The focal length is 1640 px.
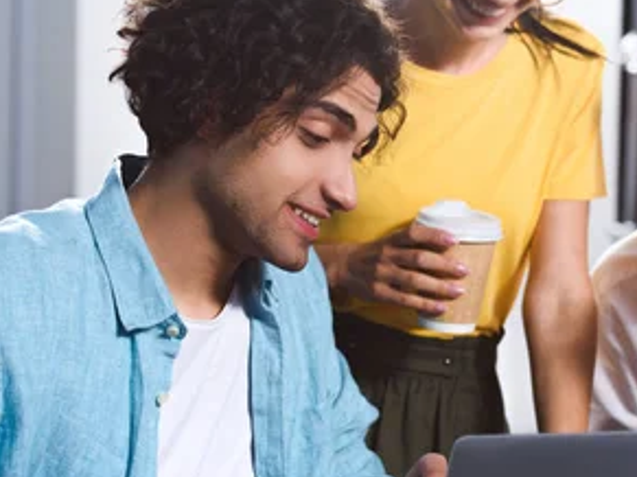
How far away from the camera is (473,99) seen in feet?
7.51

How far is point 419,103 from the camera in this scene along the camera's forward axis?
2269mm

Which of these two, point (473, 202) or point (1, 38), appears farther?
point (1, 38)

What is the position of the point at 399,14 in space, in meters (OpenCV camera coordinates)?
(0.12, -0.32, 2.33)

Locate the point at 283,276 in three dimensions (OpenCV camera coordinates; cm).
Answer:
(-4, 4, 170)

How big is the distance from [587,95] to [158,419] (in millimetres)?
1089

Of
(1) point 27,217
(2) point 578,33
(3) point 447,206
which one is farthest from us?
(2) point 578,33

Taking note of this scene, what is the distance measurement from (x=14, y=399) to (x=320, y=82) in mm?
434

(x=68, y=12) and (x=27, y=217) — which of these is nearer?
(x=27, y=217)

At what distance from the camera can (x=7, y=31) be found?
273 centimetres

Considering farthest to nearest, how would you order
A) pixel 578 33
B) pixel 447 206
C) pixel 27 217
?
pixel 578 33, pixel 447 206, pixel 27 217

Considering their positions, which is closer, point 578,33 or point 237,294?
point 237,294

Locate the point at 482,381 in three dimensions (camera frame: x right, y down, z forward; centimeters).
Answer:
(23, 20, 224)

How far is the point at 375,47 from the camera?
1.63 m

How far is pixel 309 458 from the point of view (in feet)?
5.41

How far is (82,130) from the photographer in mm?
2622

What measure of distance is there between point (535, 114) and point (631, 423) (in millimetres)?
455

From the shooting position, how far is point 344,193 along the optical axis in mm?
1574

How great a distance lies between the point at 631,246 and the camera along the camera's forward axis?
2266 millimetres

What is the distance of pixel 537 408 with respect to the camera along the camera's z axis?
93.2 inches

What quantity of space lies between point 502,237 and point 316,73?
0.71 meters

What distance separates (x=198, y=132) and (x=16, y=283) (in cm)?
28

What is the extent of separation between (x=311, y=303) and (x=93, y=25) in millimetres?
1020
